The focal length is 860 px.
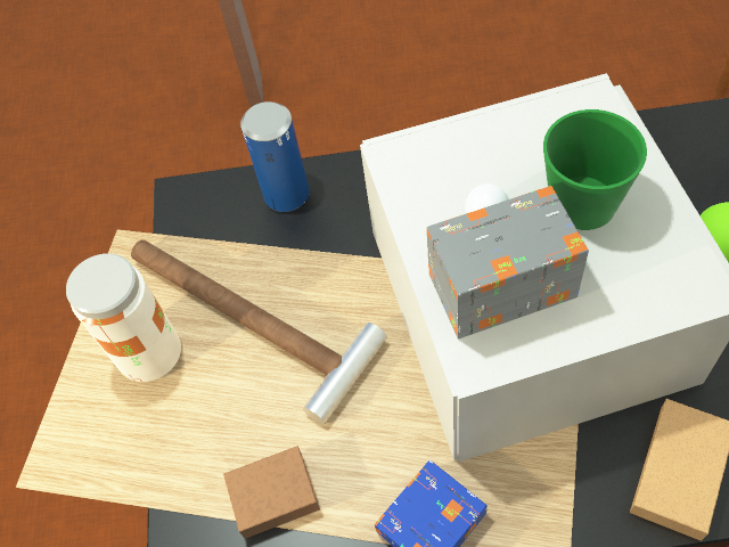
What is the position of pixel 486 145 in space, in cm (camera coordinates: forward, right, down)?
(82.3, 11.8, -12.3)

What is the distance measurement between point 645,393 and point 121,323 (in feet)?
1.622

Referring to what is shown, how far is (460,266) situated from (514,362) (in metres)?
0.099

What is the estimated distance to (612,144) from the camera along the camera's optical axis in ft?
2.454

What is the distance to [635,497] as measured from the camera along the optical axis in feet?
2.564

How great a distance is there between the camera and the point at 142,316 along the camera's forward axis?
0.808 meters

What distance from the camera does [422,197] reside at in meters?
0.798

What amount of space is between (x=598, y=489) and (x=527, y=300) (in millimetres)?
221

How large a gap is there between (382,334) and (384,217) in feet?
0.438

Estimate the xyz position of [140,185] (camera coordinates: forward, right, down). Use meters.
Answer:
(2.209, -0.567, -0.224)

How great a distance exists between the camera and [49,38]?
252.1 centimetres

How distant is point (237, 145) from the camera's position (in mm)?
2250

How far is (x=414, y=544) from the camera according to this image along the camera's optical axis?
0.759 meters

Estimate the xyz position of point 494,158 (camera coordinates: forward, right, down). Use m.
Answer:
(0.813, 0.124, -0.109)

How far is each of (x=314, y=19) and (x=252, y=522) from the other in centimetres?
193.1

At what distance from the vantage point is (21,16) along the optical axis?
2580mm

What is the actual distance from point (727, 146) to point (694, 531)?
463 mm

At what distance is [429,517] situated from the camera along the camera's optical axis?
770 mm
